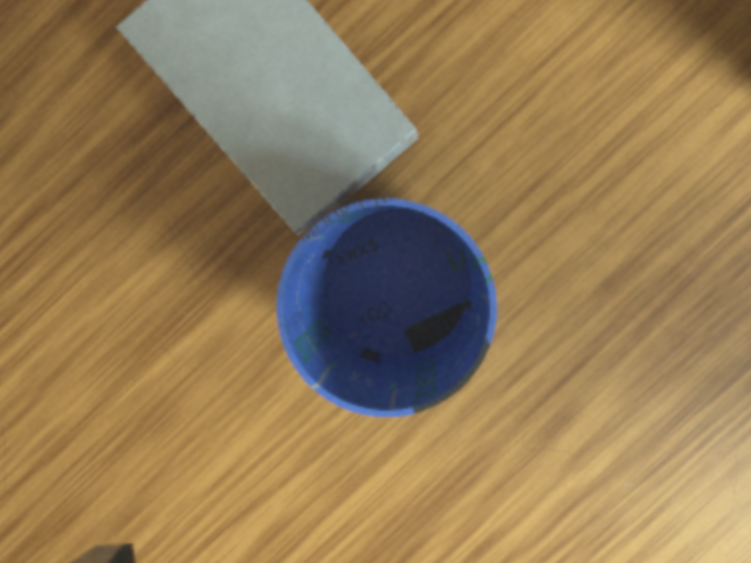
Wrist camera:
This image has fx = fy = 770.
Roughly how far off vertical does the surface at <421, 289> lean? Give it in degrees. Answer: 90
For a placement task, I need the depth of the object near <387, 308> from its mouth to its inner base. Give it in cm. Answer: 7.2
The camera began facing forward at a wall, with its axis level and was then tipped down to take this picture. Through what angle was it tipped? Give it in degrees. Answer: 83
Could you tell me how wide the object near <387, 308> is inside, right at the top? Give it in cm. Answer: 5.5
